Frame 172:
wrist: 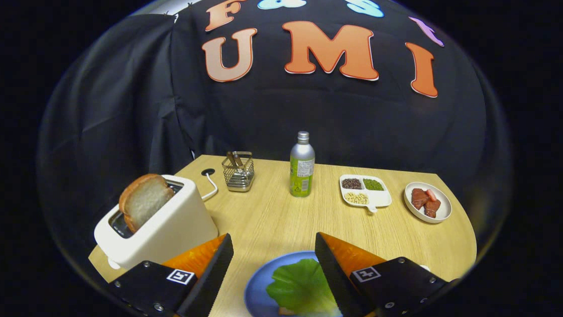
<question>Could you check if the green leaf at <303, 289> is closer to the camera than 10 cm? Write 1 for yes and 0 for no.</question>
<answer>0</answer>
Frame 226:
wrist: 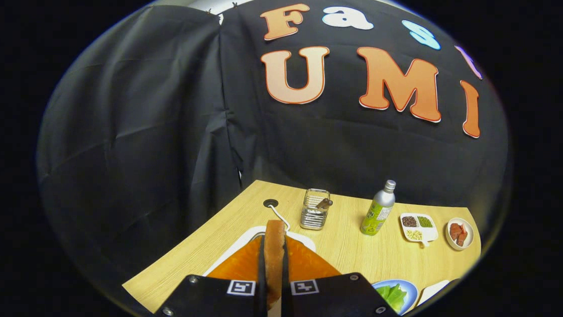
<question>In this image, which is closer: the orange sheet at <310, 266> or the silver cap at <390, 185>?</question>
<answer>the orange sheet</answer>
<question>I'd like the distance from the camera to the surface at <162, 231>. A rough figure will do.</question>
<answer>52 cm</answer>
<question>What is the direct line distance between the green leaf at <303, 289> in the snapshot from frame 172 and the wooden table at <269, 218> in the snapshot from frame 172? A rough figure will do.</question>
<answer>21 cm</answer>
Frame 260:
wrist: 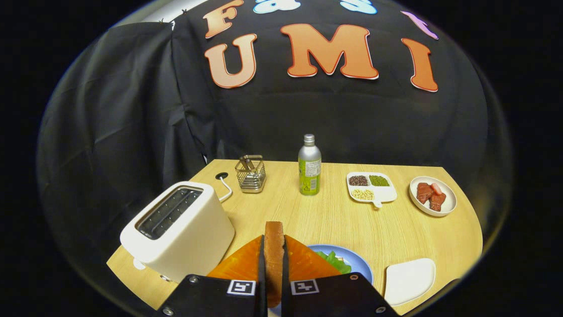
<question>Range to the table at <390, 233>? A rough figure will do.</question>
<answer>28 cm</answer>
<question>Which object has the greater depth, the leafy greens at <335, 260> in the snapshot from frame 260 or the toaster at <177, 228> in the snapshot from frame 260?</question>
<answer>the leafy greens</answer>
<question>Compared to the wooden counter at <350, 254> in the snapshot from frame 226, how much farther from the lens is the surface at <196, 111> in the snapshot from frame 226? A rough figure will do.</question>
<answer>35 cm</answer>
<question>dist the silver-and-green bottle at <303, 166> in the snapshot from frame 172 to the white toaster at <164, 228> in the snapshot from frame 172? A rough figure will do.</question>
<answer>32 cm</answer>
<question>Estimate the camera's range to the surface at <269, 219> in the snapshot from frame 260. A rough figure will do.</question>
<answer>39 cm</answer>
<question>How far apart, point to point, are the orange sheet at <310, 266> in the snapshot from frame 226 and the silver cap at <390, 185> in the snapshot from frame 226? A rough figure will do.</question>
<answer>35 cm</answer>
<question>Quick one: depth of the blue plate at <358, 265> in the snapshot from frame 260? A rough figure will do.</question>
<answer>21 cm</answer>
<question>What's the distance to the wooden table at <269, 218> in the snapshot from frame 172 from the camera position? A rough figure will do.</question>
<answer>36 cm</answer>
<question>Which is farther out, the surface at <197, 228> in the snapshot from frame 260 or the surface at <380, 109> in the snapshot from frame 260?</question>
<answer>the surface at <380, 109> in the snapshot from frame 260</answer>
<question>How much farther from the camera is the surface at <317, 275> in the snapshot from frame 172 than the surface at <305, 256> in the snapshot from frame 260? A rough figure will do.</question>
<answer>10 cm</answer>
